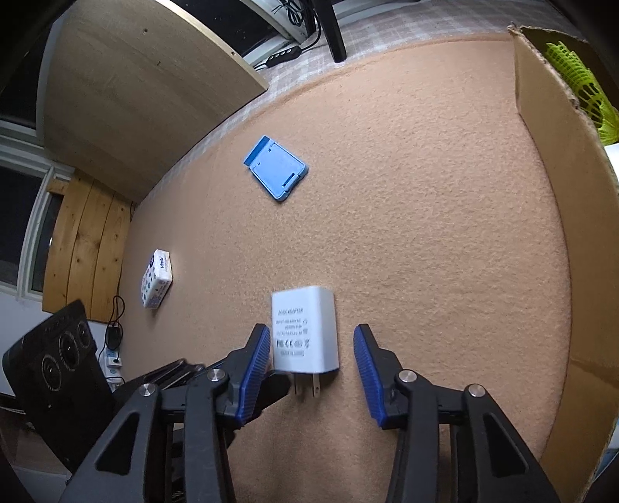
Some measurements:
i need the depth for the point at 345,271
0.137 m from the camera.
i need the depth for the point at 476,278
0.093 m from the camera.
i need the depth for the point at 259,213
0.192 m from the camera.
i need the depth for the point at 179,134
0.317 m from the camera.
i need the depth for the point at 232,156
0.245 m from the camera.
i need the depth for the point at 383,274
0.123 m from the camera.
